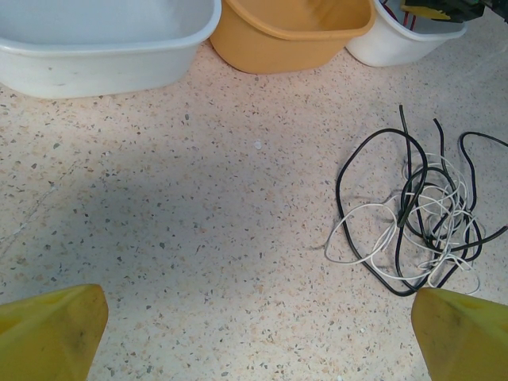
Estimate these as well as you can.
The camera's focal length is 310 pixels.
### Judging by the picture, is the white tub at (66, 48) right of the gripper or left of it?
left

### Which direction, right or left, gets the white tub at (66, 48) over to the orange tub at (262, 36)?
right

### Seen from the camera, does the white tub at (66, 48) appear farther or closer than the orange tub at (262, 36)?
closer

